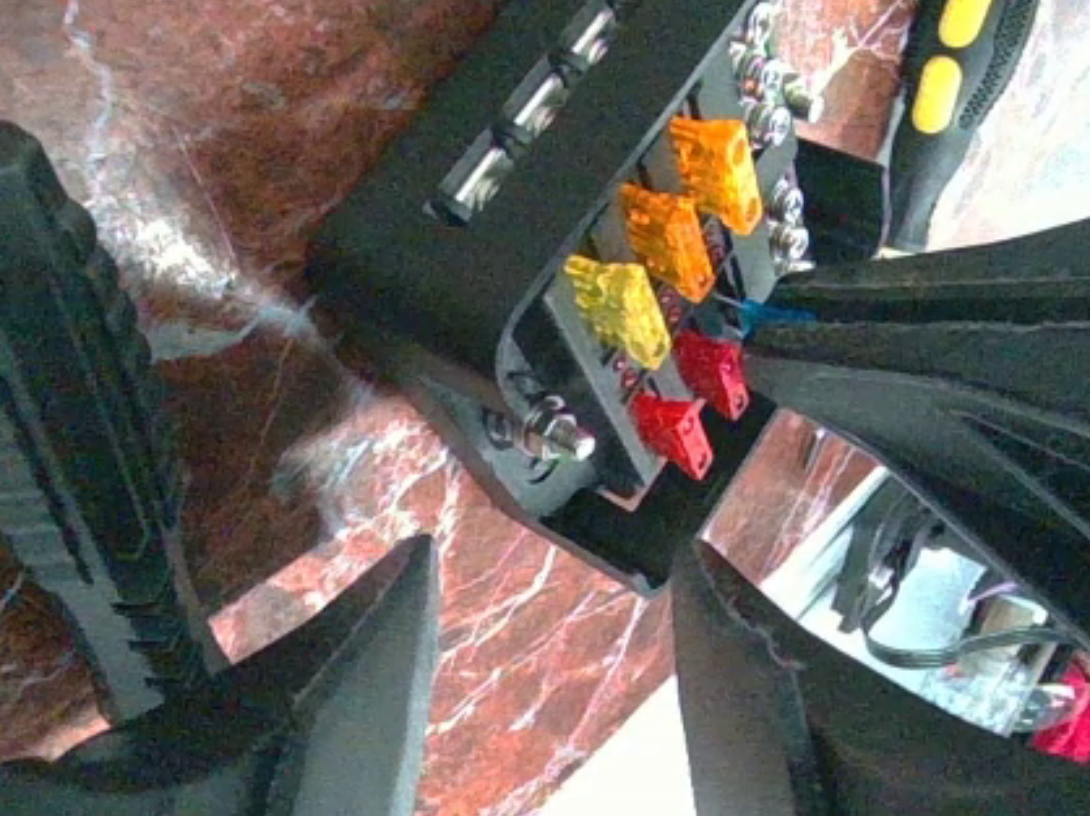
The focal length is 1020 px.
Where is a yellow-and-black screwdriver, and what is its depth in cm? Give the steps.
Position in the image: (960, 58)
Opposite edges: (902, 63), (998, 98)
Size in the image = √((998 - 902)² + (98 - 63)²) = 102 px
Real size ≈ 2.5 cm
Depth = focal length · real size / size in the image = 1020 · 2.5 / 102 = 25.0 cm
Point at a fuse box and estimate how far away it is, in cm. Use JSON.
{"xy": [621, 241], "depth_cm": 13.6}
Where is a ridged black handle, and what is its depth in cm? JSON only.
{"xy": [35, 423], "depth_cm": 8.9}
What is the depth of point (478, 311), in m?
0.11
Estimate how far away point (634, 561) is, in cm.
17.6
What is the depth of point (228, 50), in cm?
10.7
